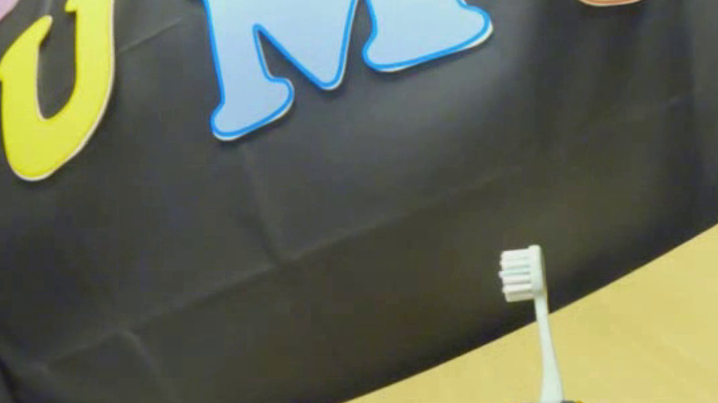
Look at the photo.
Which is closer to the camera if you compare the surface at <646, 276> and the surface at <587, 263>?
The surface at <646, 276>
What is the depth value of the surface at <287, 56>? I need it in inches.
22.3 in
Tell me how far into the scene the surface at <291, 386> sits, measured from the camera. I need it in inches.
22.9 in
